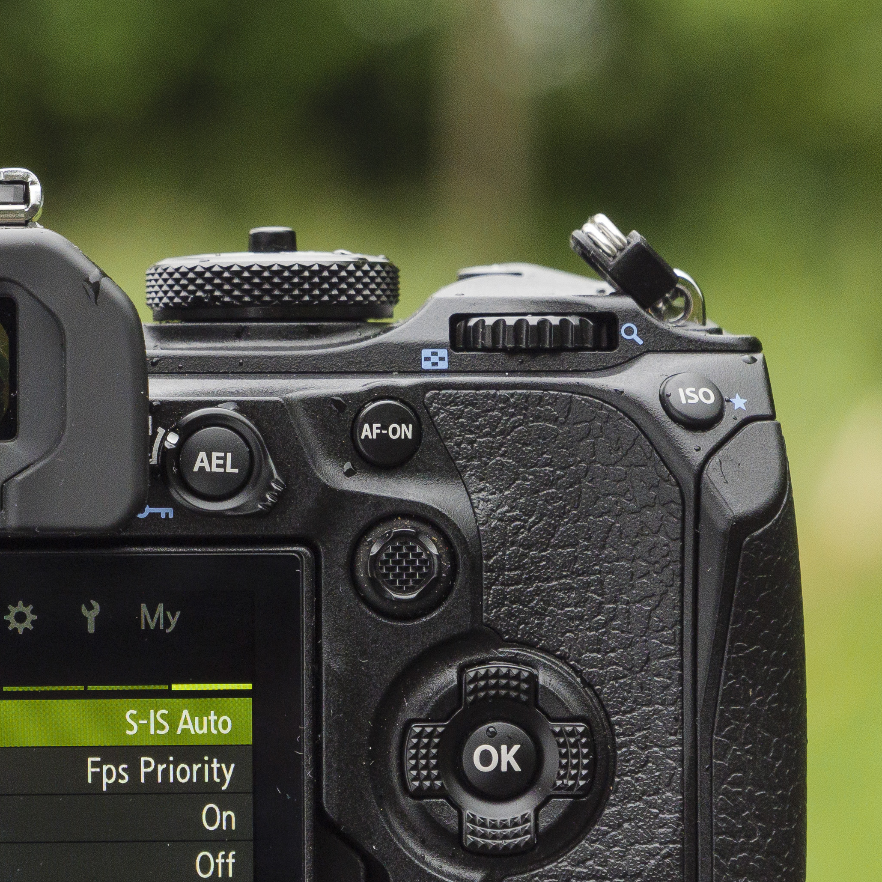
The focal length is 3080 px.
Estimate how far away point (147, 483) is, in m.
0.285
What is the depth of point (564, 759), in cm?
29.2
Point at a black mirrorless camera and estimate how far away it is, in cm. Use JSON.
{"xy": [98, 702], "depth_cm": 28.9}
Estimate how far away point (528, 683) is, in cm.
29.2
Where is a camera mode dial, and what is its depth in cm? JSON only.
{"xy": [274, 285], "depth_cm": 29.8}
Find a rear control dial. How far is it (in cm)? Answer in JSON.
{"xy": [529, 334], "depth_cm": 29.4}
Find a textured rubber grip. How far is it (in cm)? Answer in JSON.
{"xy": [749, 776], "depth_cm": 29.1}
